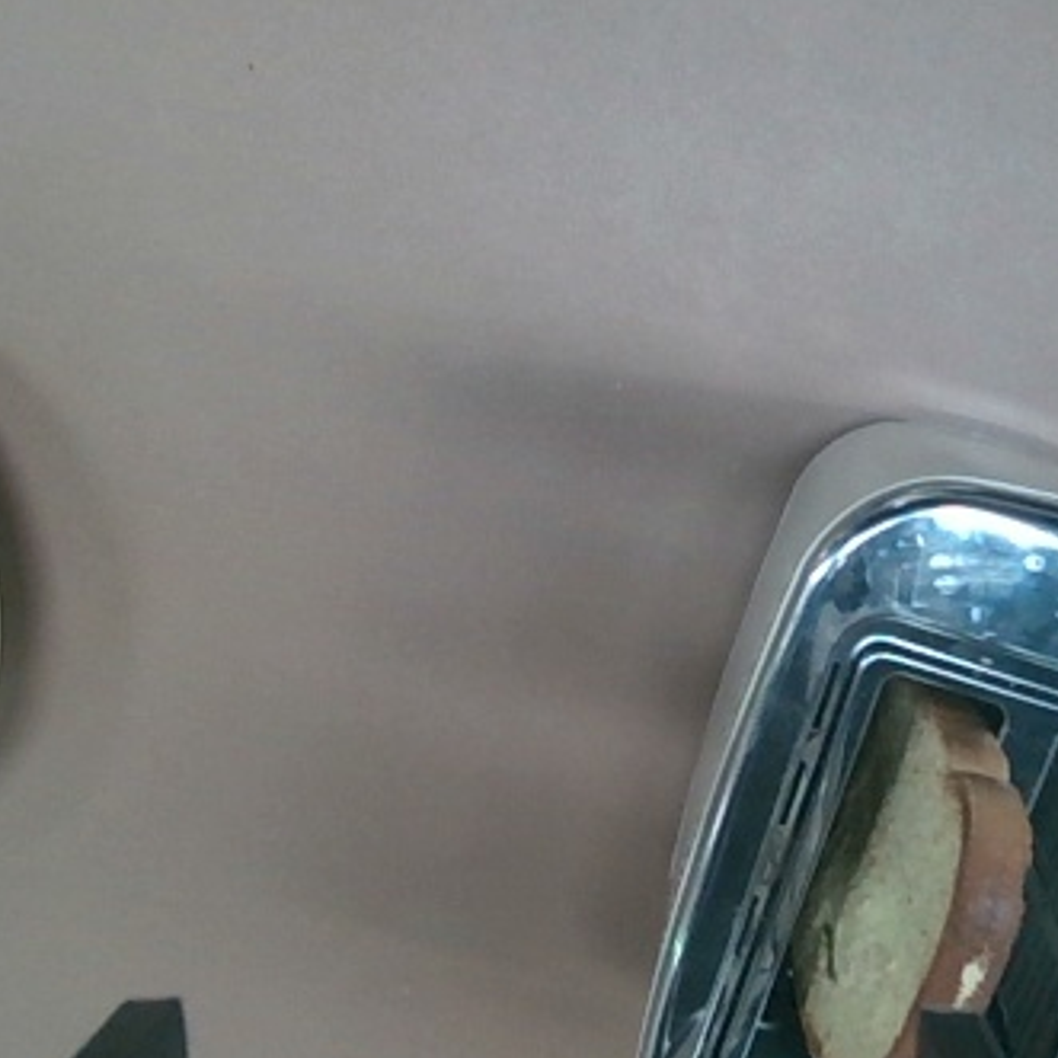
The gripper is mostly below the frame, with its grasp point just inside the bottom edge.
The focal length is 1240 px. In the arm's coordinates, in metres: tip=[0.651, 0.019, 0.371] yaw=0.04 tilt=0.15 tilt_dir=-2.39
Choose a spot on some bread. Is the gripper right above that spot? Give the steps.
Bread: pixel (912, 909)
Going straight down, the gripper lands at: (711, 541)
Offset right in the image ~ 0.065 m
Offset up in the image ~ -0.061 m
Image right, in the arm's axes = (cos(yaw), sin(yaw)) = (cos(0.04), sin(0.04)) = (0.999, 0.040)
Image up, in the arm's axes = (-sin(yaw), cos(yaw)) = (-0.040, 0.999)
Move = offset right * image right + offset up * image up = 0.065 * (0.999, 0.040) + (-0.061) * (-0.040, 0.999) = (0.067, -0.058) m
Target = tip + move = (0.651, 0.019) + (0.067, -0.058) = (0.718, -0.039) m
Length of the move = sqrt(0.067**2 + (-0.058)**2) = 0.089 m
Lined up (within 0.02 m)? 0.089 >= 0.02, so no
